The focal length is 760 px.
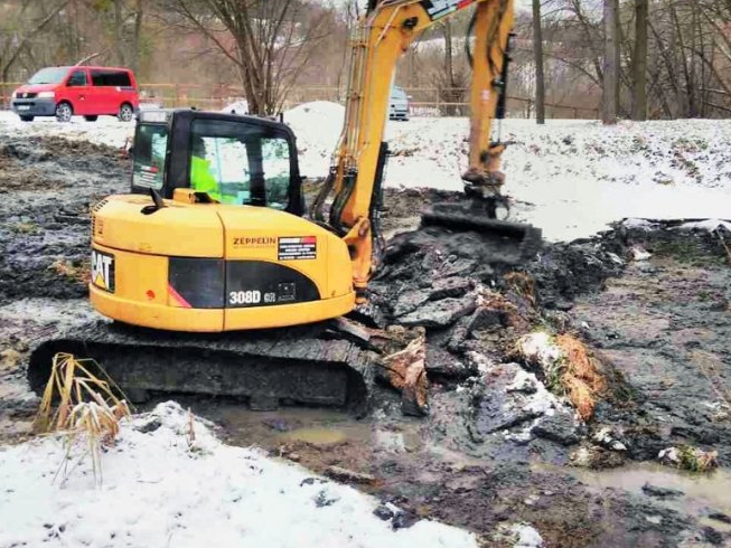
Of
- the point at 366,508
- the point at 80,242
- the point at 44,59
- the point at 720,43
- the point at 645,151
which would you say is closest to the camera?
the point at 366,508

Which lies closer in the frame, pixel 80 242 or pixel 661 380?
pixel 661 380

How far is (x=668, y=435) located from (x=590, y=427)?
55cm

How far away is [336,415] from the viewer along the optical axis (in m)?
5.93

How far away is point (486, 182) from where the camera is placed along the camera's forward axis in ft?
27.7

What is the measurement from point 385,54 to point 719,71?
26.4 meters

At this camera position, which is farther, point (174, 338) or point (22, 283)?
point (22, 283)

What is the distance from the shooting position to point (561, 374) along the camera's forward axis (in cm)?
600

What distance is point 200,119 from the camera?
223 inches

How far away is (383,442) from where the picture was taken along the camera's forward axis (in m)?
5.53

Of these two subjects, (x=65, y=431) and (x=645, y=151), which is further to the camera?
(x=645, y=151)

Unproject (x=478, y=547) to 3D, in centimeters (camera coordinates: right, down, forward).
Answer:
(60, 146, 408)

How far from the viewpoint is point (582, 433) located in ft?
18.0

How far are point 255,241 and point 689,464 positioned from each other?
3.36m

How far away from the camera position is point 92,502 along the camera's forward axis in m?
4.10

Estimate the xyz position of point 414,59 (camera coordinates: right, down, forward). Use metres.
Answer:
(2.31, -10.08, 35.77)

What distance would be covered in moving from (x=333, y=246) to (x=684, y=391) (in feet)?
10.4

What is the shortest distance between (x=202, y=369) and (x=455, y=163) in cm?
1258

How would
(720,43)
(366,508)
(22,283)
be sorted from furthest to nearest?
1. (720,43)
2. (22,283)
3. (366,508)

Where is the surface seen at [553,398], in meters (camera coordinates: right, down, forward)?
(1.41, 0.94, 5.76)

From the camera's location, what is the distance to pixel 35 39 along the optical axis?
121ft

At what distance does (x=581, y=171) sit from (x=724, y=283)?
20.4ft

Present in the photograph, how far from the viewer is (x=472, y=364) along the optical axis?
21.0 ft
